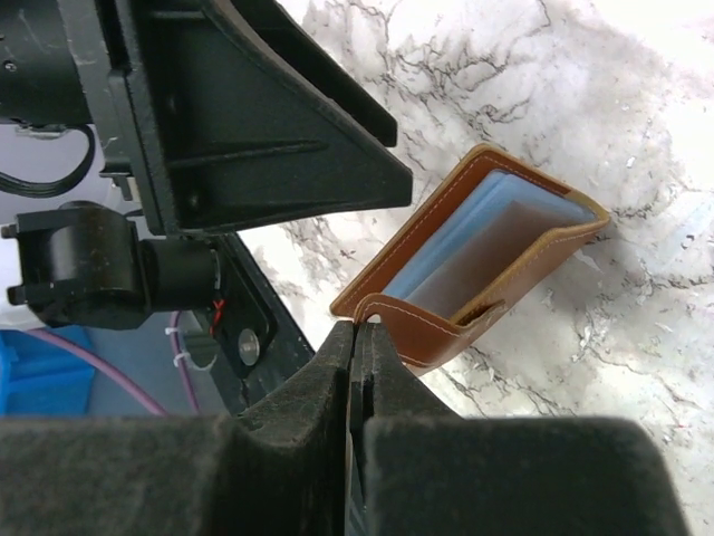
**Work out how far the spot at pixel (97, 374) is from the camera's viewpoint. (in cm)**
about 70.4 cm

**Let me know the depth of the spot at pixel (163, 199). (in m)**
about 0.146 m

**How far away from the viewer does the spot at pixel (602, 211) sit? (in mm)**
about 187 mm

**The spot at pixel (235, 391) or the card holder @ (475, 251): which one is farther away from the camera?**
the spot at pixel (235, 391)

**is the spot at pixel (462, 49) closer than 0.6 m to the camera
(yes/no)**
yes

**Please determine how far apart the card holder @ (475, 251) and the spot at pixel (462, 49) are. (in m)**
about 0.139 m

